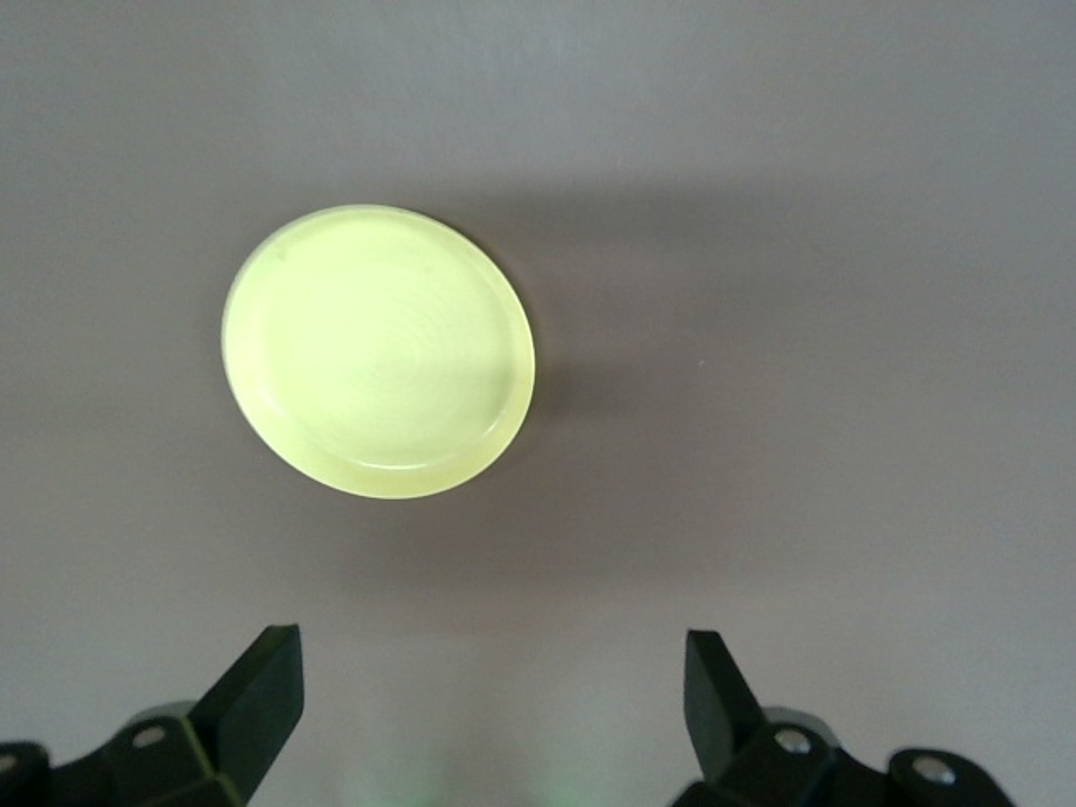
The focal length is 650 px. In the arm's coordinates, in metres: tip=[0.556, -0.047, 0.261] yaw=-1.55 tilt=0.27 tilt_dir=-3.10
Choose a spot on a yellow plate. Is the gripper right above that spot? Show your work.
Yellow plate: at (379, 345)
Spot straight below the gripper: (517, 349)
Gap right in the picture ≈ -0.085 m
Gap up in the picture ≈ 0.002 m
Picture right, in the arm's axes = (cos(yaw), sin(yaw)) = (cos(-1.55), sin(-1.55)) = (0.021, -1.000)
Picture up, in the arm's axes = (-sin(yaw), cos(yaw)) = (1.000, 0.021)
Move = gap right · picture right + gap up · picture up = -0.085 · (0.021, -1.000) + 0.002 · (1.000, 0.021) = (0.000, 0.085) m
Goal = tip + move = (0.556, -0.047) + (0.000, 0.085) = (0.556, 0.038) m
Length of the move = √(0.000² + 0.085²) = 0.085 m
Lined up (within 0.02 m)? 0.085 ≥ 0.02, so no
